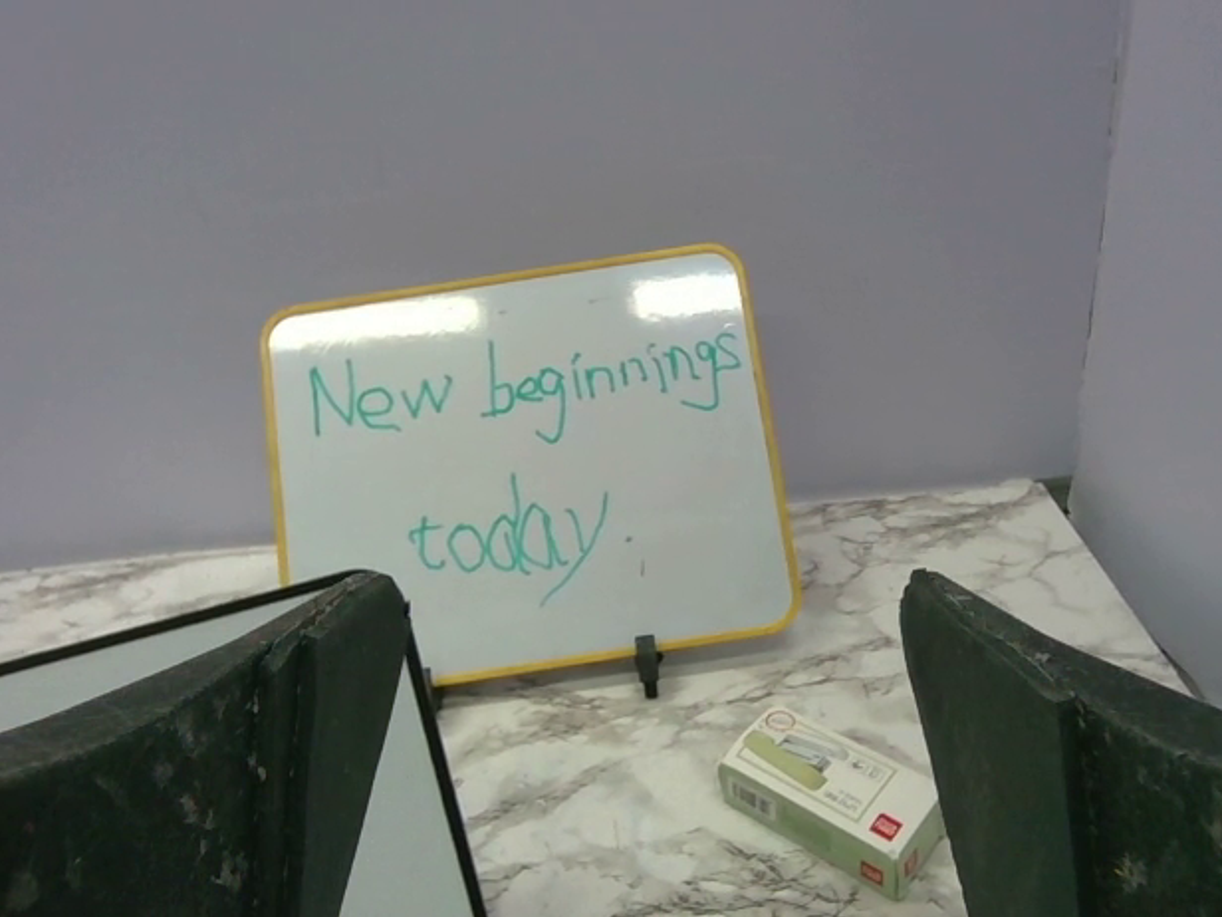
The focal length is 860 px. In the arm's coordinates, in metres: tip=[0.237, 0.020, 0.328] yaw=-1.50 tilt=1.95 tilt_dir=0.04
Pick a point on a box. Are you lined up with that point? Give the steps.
Box: at (824, 788)
Where the gripper would land if it went straight down: below the image
Offset right in the image ≈ 0.051 m
Offset up in the image ≈ 0.202 m
Image right, in the arm's axes = (cos(yaw), sin(yaw)) = (cos(-1.50), sin(-1.50)) = (0.071, -0.997)
Image up, in the arm's axes = (-sin(yaw), cos(yaw)) = (0.997, 0.071)
Move = offset right × image right + offset up × image up = 0.051 × (0.071, -0.997) + 0.202 × (0.997, 0.071) = (0.205, -0.037) m
Target = tip + move = (0.237, 0.020) + (0.205, -0.037) = (0.442, -0.017) m
Length of the move = √(0.205² + (-0.037)²) = 0.208 m
Lined up (within 0.02 m)? 0.208 ≥ 0.02, so no
